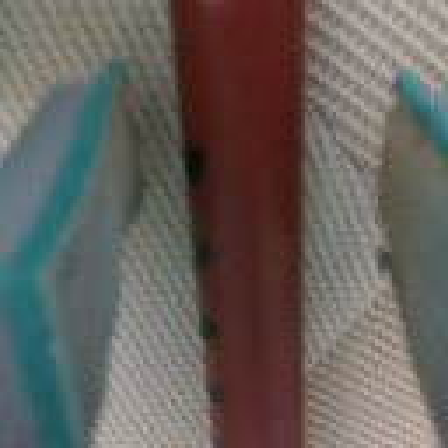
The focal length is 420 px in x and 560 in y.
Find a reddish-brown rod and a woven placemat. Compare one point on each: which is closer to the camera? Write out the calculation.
Reddish-brown rod: pixel (243, 211), depth ≈ 7.7 cm
Woven placemat: pixel (351, 264), depth ≈ 10.6 cm
Depths: 7.7 < 10.6
Closer: reddish-brown rod
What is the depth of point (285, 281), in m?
0.083
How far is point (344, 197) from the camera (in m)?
0.100
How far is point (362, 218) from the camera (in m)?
0.102
